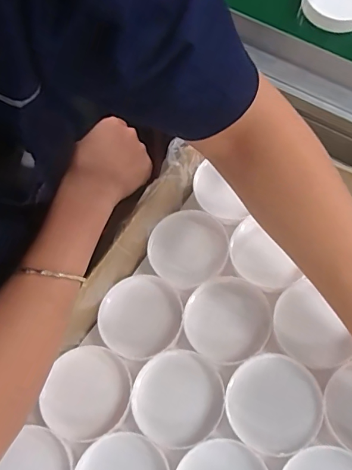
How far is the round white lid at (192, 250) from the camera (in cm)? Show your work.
Opposite edges: (187, 209), (187, 293)
Physical size: about 8.2 cm
Size in pixels = 293 - 209 = 84 px
Focal length: about 430 px
Depth = focal length * physical size / size in pixels = 430 * 8.2 / 84 = 42.0 cm
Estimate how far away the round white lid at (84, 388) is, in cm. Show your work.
Opposite edges: (84, 345), (84, 443)
Physical size: about 8.5 cm
Size in pixels = 443 - 345 = 98 px
Depth = focal length * physical size / size in pixels = 430 * 8.5 / 98 = 37.3 cm
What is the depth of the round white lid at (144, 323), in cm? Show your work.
Opposite edges: (139, 274), (139, 362)
Physical size: about 8.0 cm
Size in pixels = 362 - 274 = 88 px
Depth = focal length * physical size / size in pixels = 430 * 8.0 / 88 = 39.1 cm
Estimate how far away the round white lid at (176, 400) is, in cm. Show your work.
Opposite edges: (175, 349), (175, 451)
Physical size: about 8.7 cm
Size in pixels = 451 - 349 = 102 px
Depth = focal length * physical size / size in pixels = 430 * 8.7 / 102 = 36.7 cm
